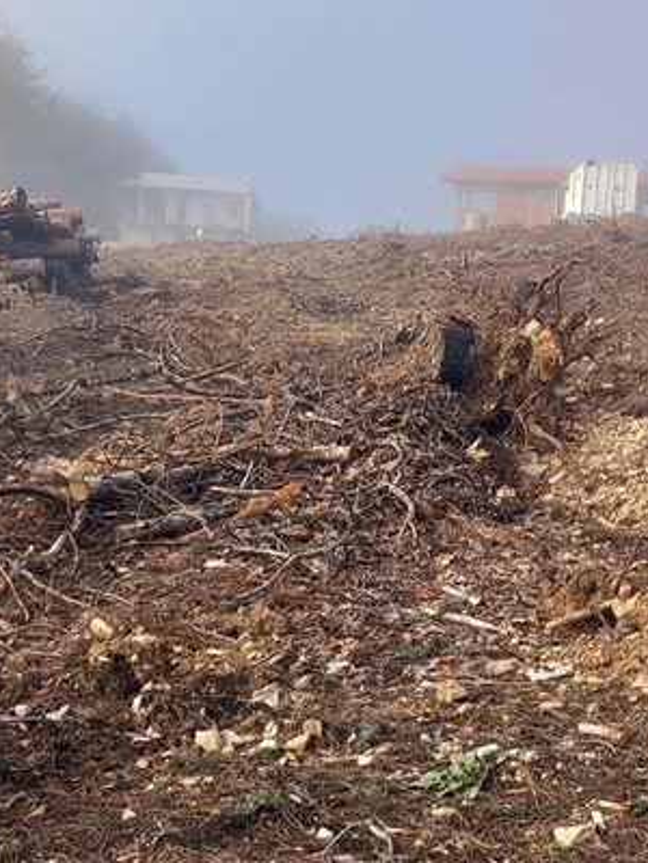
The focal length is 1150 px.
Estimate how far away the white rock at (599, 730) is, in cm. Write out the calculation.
Edges: (576, 725), (622, 738)
Actual size: about 14.3 cm
Size in pixels = sqrt((622 - 576)^2 + (738 - 725)^2) = 48 px
Distance = focal length * actual size / size in pixels = 1150 * 14.3 / 48 = 342.6 cm
